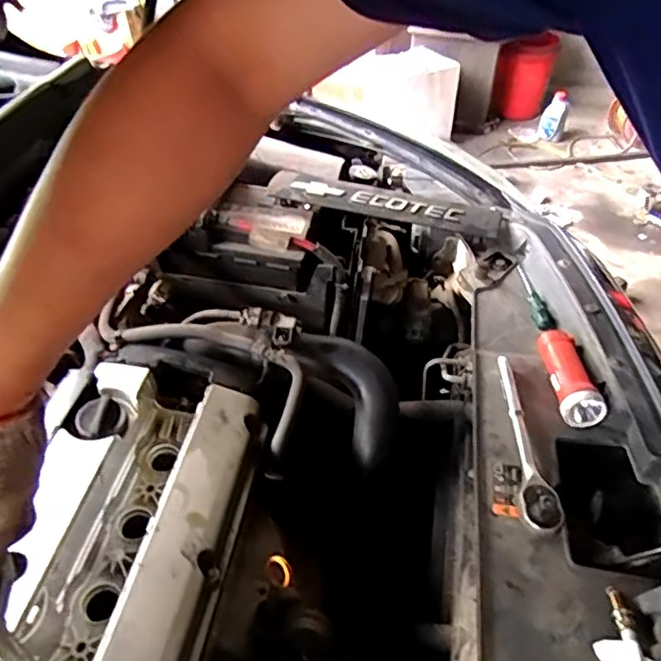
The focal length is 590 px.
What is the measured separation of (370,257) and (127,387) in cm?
42.8

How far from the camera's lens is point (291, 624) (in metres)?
0.644

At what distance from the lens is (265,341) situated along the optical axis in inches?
29.67

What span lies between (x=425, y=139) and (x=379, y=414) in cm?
226.2

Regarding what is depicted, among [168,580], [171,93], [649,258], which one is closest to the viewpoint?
[171,93]

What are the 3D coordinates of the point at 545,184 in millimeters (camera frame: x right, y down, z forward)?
(924, -630, 2556)

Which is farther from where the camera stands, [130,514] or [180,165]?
[130,514]

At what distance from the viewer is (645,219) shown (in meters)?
2.331

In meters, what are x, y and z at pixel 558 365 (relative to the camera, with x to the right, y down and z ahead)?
(0.255, 0.040, 0.666)

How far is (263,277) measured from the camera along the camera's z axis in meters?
0.905

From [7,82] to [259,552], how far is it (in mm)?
1017

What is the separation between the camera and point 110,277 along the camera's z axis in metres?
0.380

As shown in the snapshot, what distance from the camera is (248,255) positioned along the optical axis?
891mm

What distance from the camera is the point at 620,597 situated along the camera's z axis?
498mm

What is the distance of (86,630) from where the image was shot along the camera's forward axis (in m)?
0.565

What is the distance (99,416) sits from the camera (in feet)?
2.171

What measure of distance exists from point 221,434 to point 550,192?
224.2cm

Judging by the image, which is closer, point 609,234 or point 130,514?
point 130,514

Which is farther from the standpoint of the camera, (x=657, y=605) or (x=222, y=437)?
(x=222, y=437)

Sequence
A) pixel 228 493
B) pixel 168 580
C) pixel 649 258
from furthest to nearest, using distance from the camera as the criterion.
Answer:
pixel 649 258
pixel 228 493
pixel 168 580

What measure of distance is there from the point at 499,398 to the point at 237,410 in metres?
0.298

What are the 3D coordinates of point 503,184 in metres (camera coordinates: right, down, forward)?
(0.756, -0.642, 2.605)

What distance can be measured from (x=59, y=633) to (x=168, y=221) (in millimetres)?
424
